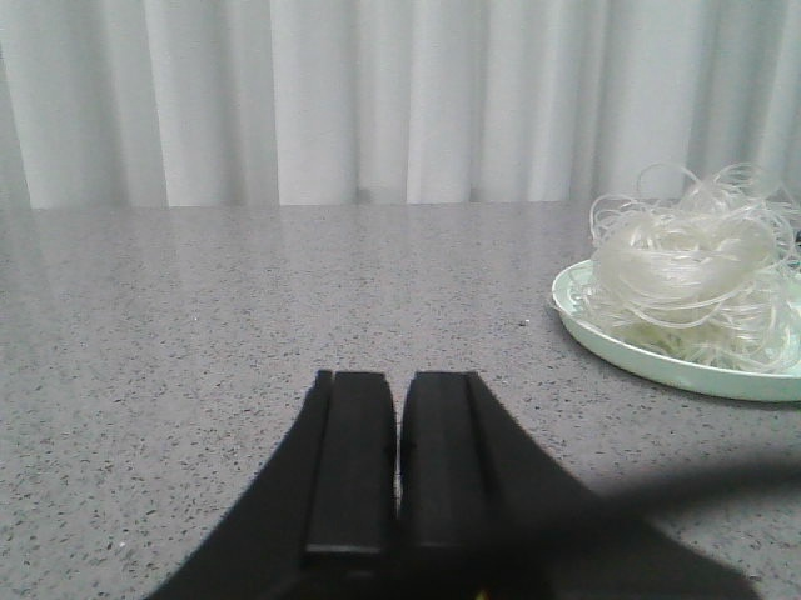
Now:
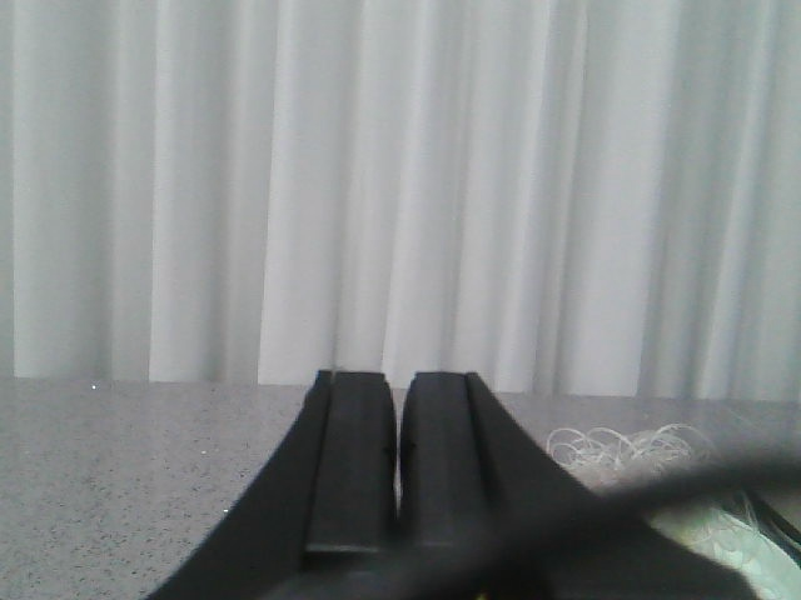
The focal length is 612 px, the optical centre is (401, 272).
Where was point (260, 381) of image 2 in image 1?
[282, 202]
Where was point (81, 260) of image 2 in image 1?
[79, 78]
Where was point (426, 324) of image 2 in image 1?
[453, 133]
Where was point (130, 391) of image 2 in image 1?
[149, 217]
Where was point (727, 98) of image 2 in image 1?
out of view
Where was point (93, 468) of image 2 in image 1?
[114, 272]
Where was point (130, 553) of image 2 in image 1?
[156, 332]
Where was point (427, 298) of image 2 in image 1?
[453, 103]
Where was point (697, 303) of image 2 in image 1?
[754, 95]
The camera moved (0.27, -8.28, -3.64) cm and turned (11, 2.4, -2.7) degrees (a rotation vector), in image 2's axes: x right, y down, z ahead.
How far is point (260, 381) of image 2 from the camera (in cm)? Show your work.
In image 1: (282, 202)
Lens distortion: small
With the camera's turn undone = (282, 202) rotated by (-11, -2.4, 2.7) degrees = (256, 314)
Shift in y = 314 - 381 = -67 px
Pixels from centre = 314 - 272 = 42 px
Depth = (focal length * move down - pixels from centre * move ahead) / shift = (612 * (-8.28) - 42 * (-3.64)) / (-67) = (-5067.36 - (-152.88)) / (-67) = -4914.48 / (-67) = 73.4 cm
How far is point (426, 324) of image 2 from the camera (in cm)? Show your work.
In image 1: (453, 133)
Lens distortion: small
With the camera's turn undone = (453, 133) rotated by (-11, -2.4, 2.7) degrees = (430, 255)
Shift in y = 255 - 324 = -69 px
Pixels from centre = 255 - 272 = -17 px
Depth = (focal length * move down - pixels from centre * move ahead) / shift = (612 * (-8.28) - (-17) * (-3.64)) / (-69) = (-5067.36 - 61.88) / (-69) = -5129.24 / (-69) = 74.3 cm
